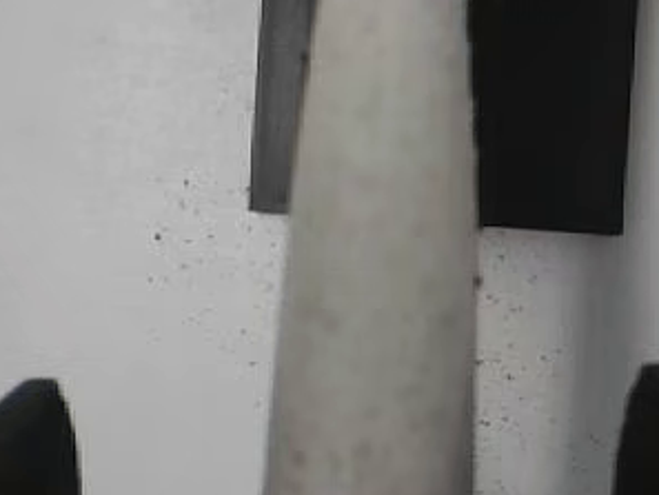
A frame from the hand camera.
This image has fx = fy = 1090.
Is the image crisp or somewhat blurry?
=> Somewhat blurry
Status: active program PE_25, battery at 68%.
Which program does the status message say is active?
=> PE_25
which is deeper point x=566, y=92 or the spot @ x=371, y=318
=> point x=566, y=92
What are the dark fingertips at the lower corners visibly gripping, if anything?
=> Nothing that can be seen
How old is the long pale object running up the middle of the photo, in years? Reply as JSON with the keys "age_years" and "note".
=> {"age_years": null, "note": "The photo can't show how old it is."}
Let me check the distance from point x=617, y=205 to the spot @ x=371, y=318.
=> 0.150 m
